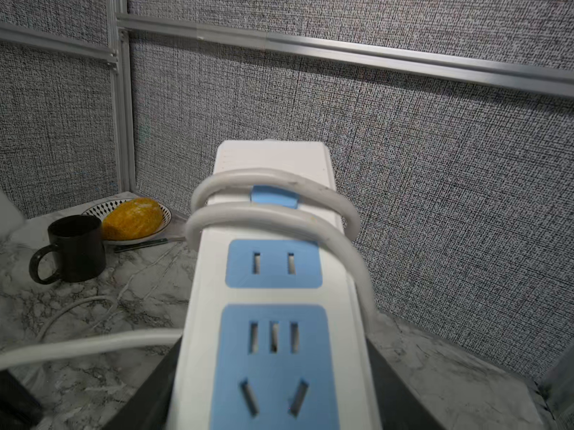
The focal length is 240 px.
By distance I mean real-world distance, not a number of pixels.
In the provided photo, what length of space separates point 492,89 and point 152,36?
801mm

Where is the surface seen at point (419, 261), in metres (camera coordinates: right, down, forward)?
(0.264, 0.086, 0.499)

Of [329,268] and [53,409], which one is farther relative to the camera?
[53,409]

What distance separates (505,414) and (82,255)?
0.814 meters

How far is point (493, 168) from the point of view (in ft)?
1.370

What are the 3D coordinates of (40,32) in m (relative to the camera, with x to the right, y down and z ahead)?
(-0.577, -0.399, 0.518)

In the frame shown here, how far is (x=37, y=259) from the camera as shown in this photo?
402 millimetres

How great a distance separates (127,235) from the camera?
1.823 ft

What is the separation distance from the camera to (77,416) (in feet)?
0.971

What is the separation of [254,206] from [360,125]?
0.462 m

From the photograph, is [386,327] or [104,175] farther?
[104,175]

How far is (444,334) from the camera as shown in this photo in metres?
0.508

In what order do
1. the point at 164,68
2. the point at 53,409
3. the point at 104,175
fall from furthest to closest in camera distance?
the point at 104,175 > the point at 164,68 > the point at 53,409

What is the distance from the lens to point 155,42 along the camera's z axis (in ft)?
2.113

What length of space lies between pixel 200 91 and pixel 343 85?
1.248 ft

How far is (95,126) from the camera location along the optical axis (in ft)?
2.306

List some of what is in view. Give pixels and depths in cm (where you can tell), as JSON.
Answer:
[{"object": "white cord", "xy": [266, 217]}, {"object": "strip", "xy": [273, 282], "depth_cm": 8.2}]

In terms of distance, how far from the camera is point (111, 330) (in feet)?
1.314
